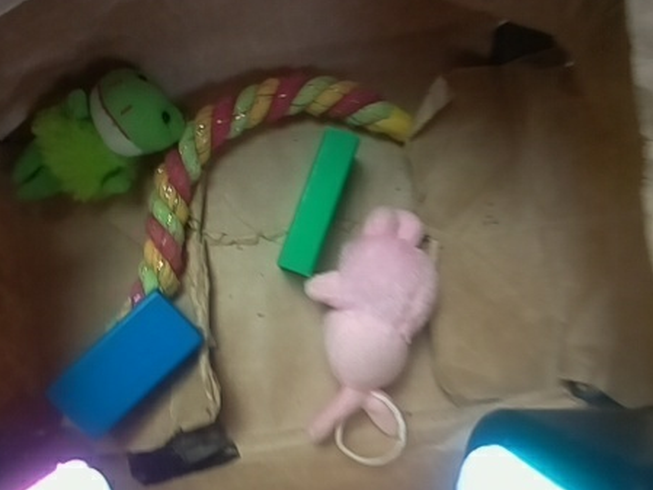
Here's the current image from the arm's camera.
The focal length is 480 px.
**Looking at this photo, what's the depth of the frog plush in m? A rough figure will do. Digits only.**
0.19

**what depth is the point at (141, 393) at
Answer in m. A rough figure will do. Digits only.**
0.19

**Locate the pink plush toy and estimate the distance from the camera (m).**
(378, 306), 0.19 metres

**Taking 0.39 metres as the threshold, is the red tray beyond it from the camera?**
Not in view.

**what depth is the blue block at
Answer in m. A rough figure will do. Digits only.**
0.19

